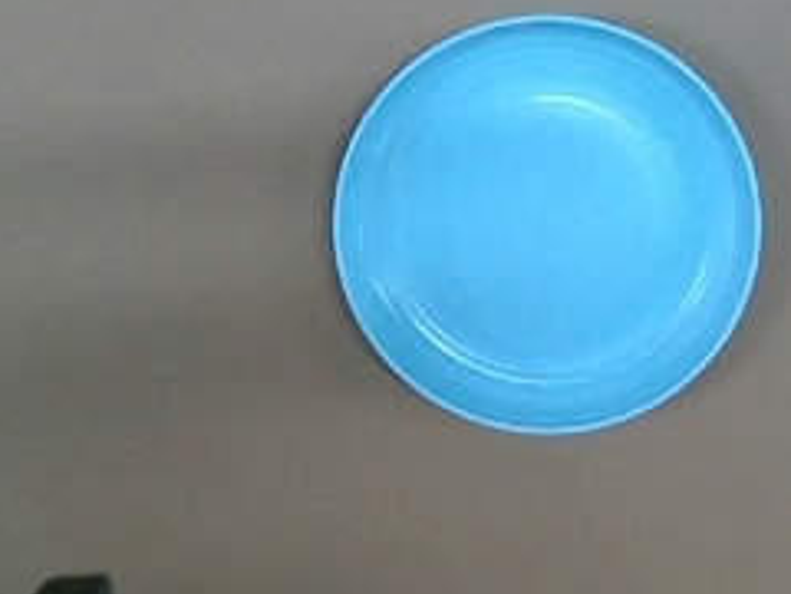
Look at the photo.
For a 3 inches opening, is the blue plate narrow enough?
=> no
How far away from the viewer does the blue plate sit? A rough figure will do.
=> 24 inches
